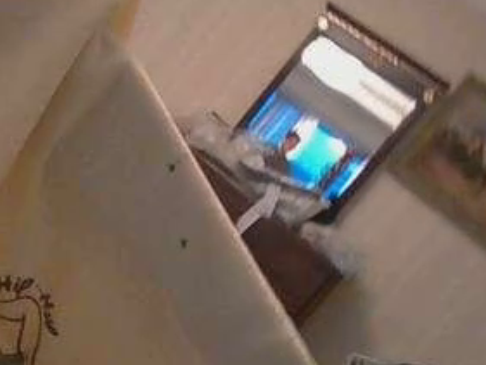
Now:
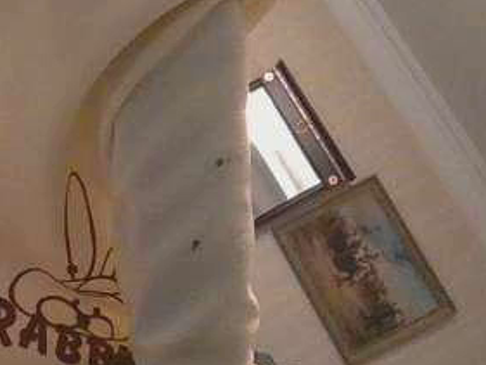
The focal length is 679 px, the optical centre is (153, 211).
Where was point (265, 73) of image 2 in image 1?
[318, 21]
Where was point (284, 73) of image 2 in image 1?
[336, 13]
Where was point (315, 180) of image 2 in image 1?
[412, 102]
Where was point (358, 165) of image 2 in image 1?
[449, 71]
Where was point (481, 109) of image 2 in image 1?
out of view
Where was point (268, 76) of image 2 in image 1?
[322, 23]
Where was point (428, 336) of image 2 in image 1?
out of view
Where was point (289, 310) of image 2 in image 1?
[435, 241]
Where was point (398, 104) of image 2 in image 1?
out of view
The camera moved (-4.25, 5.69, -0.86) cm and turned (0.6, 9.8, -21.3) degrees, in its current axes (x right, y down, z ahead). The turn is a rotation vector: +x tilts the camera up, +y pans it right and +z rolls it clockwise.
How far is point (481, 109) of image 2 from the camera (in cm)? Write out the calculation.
Match in image 1: out of view, so can't triangulate
Estimated depth ≈ 328.6 cm
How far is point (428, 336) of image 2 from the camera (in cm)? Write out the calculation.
Match in image 1: out of view, so can't triangulate
Estimated depth ≈ 345.4 cm
